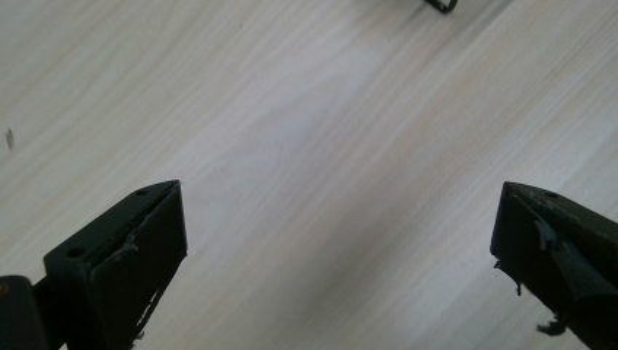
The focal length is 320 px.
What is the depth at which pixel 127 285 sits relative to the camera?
65 mm

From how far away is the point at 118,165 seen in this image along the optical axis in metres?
0.206

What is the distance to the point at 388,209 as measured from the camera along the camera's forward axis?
17.9 cm

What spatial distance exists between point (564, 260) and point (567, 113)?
15.1 cm

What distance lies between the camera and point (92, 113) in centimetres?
21.5

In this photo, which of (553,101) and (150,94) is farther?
(150,94)

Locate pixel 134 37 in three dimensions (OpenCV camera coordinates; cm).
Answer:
(-12.3, -9.8, 22.2)

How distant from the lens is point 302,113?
19.6cm

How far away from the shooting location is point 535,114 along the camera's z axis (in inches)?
6.99

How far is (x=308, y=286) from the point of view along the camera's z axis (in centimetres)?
17.6

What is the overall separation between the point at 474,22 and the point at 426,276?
0.154 m

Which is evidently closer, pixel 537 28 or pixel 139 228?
pixel 139 228

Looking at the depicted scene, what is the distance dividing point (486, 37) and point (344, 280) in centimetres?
16.6

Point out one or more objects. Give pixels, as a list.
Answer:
- rack (442, 5)

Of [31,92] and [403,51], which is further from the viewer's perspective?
[31,92]

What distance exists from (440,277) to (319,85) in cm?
13.1

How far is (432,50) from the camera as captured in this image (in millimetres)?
192

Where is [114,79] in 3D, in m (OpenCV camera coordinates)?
(-0.135, -0.066, 0.218)
